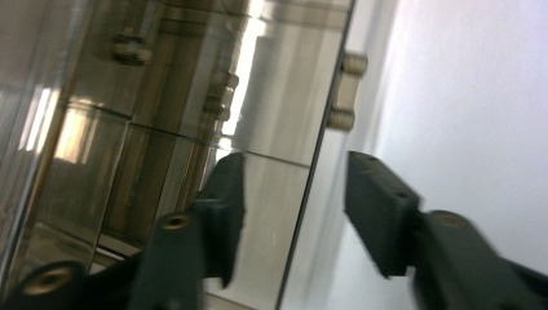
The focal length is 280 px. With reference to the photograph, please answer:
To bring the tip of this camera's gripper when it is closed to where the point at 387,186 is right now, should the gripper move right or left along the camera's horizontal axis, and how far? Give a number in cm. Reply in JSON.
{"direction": "right", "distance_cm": 2.2}

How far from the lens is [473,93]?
5.86 inches

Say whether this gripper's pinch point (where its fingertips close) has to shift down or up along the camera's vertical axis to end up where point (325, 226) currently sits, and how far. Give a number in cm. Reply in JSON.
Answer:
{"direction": "down", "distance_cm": 3.3}

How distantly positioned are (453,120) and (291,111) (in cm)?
8.9

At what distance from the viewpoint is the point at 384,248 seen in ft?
0.247

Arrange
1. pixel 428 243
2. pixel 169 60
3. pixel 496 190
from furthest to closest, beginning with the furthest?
pixel 169 60 → pixel 496 190 → pixel 428 243

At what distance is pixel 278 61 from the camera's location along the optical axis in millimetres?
180

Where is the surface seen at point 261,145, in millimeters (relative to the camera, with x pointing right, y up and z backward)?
(-8, 6, -175)

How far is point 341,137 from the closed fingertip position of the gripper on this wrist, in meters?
0.061

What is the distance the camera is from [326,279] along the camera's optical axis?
0.507 feet

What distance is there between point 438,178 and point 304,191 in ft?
0.236

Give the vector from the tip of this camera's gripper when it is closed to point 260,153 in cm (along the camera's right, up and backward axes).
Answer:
(-1.8, 0.9, -6.1)

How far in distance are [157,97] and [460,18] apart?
195 millimetres

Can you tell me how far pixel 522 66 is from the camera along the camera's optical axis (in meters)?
0.145

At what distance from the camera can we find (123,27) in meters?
0.102

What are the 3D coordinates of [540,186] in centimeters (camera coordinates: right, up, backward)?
(13.0, -1.5, -13.6)

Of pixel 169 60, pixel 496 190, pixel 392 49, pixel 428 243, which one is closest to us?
pixel 428 243

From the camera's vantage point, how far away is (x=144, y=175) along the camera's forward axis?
0.638 ft

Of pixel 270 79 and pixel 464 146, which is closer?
pixel 464 146

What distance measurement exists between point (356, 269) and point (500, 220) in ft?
0.248

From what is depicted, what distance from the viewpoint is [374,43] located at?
0.166 metres

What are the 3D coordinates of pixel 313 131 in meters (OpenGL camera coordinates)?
(0.024, 0.014, -0.168)

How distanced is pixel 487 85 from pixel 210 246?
0.530 feet

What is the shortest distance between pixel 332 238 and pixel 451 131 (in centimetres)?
8.6

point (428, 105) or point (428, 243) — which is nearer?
point (428, 243)

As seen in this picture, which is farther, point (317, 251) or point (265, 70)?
point (265, 70)

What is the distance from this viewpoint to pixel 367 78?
0.164 metres
